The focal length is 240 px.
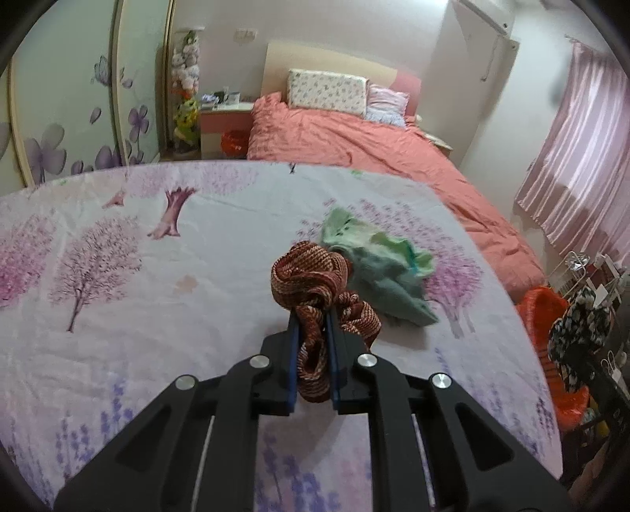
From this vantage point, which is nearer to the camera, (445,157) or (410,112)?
(445,157)

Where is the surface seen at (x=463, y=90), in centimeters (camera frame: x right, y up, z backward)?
(162.6, 181.3, -178.3)

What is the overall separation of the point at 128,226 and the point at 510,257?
1206mm

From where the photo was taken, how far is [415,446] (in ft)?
0.130

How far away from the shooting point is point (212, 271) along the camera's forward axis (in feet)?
0.643

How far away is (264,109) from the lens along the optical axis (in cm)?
136.0

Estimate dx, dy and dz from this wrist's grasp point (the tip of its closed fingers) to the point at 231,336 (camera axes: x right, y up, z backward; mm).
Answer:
(-59, -22, -30)

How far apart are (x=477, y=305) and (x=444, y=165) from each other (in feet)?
4.912

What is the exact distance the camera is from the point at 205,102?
141.3 centimetres

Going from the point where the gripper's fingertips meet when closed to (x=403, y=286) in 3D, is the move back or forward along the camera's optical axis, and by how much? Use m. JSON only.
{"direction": "forward", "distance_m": 0.066}

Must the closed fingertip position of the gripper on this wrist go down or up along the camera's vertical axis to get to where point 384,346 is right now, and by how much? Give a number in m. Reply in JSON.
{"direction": "down", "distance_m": 0.037}

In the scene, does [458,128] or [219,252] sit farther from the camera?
[458,128]

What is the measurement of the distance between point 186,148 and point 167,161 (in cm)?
19.3

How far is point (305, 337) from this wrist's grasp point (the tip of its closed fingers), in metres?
0.026

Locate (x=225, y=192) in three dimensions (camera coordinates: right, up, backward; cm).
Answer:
(-10.9, 7.8, -27.5)

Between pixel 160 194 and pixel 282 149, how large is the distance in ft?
2.790

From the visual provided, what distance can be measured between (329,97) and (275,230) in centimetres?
178.2

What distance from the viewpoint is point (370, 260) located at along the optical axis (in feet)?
0.674

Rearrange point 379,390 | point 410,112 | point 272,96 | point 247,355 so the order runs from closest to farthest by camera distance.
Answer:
point 379,390 → point 247,355 → point 272,96 → point 410,112

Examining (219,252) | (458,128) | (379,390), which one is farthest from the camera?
(458,128)

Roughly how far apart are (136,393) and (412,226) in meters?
0.346

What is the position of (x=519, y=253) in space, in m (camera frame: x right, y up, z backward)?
(0.978, 0.015, -0.839)

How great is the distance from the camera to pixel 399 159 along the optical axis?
1.241 m

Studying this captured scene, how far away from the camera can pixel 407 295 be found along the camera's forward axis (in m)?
0.190

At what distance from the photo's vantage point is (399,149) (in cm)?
136.7

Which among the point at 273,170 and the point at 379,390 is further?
the point at 273,170

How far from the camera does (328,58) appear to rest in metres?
1.464
